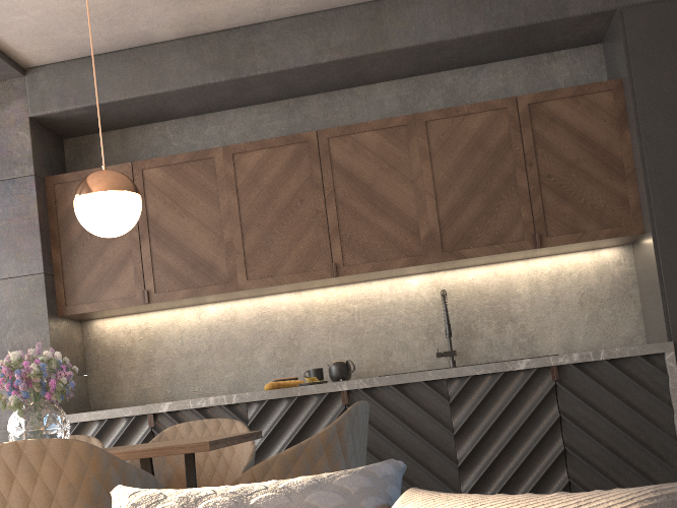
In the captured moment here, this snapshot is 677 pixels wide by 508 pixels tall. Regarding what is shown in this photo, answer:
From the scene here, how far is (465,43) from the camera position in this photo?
522cm

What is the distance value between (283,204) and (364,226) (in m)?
0.49

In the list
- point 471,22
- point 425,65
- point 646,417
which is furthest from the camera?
point 425,65

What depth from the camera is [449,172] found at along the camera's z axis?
517cm

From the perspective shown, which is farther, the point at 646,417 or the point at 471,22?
the point at 471,22

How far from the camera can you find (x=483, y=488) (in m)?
4.67

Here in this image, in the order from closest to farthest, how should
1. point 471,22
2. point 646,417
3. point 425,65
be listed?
1. point 646,417
2. point 471,22
3. point 425,65

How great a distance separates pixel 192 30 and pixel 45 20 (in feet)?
2.73

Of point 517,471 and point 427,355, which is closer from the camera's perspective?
point 517,471

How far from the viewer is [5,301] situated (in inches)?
206

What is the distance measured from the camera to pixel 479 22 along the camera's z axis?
5.13 meters

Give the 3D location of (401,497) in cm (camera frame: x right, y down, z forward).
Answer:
(9, 36, 133)

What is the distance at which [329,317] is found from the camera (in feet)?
17.9

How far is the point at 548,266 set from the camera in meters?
5.36

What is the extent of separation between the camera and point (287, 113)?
569 cm

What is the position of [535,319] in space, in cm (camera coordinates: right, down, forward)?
(115, 39, 532)

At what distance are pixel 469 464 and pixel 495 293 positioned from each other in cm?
113

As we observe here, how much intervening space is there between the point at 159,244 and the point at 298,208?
858 millimetres

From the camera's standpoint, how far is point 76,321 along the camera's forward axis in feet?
18.3

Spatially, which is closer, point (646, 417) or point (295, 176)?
point (646, 417)

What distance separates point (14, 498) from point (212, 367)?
3.30 metres

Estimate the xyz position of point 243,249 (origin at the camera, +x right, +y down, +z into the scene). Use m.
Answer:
(-0.56, -0.03, 5.24)

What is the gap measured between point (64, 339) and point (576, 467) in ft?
9.97
